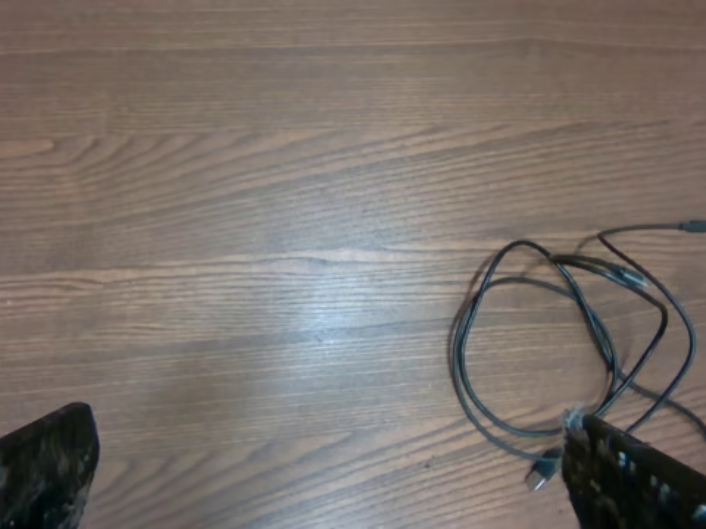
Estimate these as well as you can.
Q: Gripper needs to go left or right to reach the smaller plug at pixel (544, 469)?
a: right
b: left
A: a: right
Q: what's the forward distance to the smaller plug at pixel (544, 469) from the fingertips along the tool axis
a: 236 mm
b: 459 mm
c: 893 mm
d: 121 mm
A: a: 236 mm
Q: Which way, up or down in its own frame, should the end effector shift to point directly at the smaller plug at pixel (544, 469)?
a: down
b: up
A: a: down
